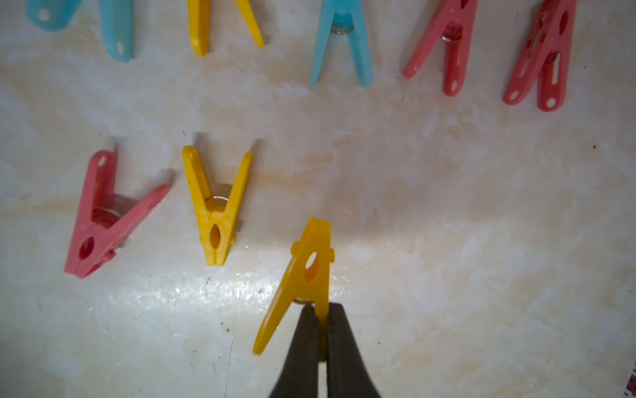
Is the distance from the camera to the point at 310,53 smaller than the distance from the camera to the point at 535,258?
A) Yes B) No
=> A) Yes
What's the camera depth reading for the point at 364,149?
A) 6 cm B) 13 cm
=> B) 13 cm
Find the distance between the point at 92,168 and the camera.
A) 5 cm B) 10 cm C) 35 cm D) 19 cm
=> B) 10 cm
Give me the depth of the point at 475,275.
A) 9 cm B) 27 cm C) 5 cm D) 15 cm
=> D) 15 cm
Please verify whether the lens is less than 24 cm from the point at 475,362.
A) No B) Yes
=> B) Yes
please estimate depth for the point at 228,72
A) 22 cm B) 11 cm C) 5 cm
=> B) 11 cm
